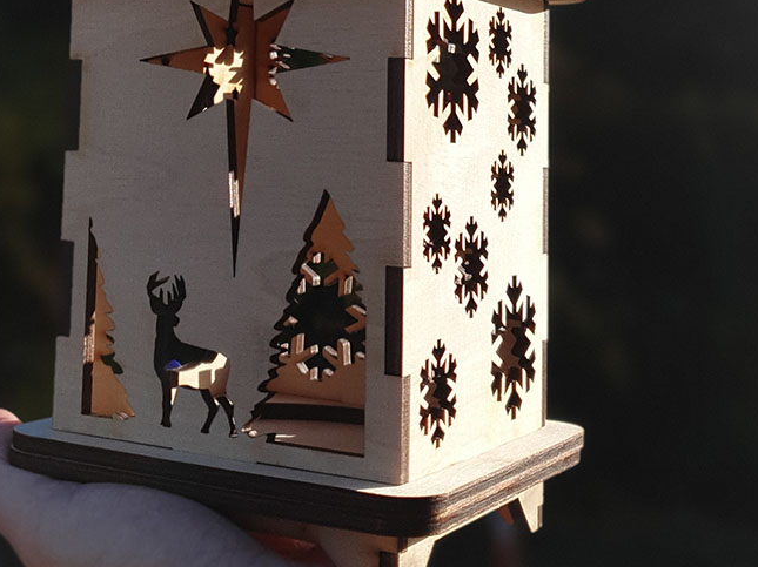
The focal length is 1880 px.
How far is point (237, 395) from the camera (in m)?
0.406
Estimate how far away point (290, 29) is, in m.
0.403
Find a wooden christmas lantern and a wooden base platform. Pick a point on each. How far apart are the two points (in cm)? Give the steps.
Wooden christmas lantern: pixel (315, 179), depth ≈ 39.9 cm
Wooden base platform: pixel (320, 499), depth ≈ 38.6 cm
Gap across the image ≈ 6.5 cm
Depth gap = 39.9 − 38.6 = 1.3 cm
Distance = √(gap across the image² + depth gap²) = √(6.5² + 1.3²) = 6.6 cm
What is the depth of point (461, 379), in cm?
41.3
